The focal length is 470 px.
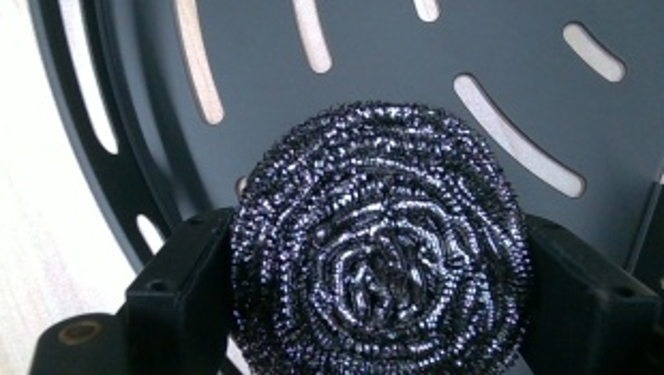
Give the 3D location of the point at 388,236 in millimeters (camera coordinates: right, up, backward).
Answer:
(8, -7, -68)

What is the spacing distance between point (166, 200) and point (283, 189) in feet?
0.323

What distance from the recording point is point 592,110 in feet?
0.514

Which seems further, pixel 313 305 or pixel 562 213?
pixel 562 213

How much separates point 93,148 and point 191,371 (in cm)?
8.4

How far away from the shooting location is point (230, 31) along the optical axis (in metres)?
0.159

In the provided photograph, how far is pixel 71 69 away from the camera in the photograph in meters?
0.131

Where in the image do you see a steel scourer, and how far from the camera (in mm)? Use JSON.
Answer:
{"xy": [380, 307], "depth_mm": 67}

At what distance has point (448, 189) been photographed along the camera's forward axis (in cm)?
6.9

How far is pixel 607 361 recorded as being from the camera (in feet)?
0.211

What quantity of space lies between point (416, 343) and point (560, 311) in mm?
24

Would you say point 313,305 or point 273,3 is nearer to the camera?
point 313,305

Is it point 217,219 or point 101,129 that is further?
point 101,129

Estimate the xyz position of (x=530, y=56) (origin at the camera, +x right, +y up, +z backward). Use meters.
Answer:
(0.066, 0.043, -0.158)

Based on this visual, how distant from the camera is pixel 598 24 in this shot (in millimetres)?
158

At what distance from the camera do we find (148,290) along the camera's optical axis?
6.3cm

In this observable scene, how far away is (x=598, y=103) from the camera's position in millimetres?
157

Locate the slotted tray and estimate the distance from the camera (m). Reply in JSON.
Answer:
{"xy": [650, 46], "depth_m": 0.157}

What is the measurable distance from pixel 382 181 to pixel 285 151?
0.052 feet
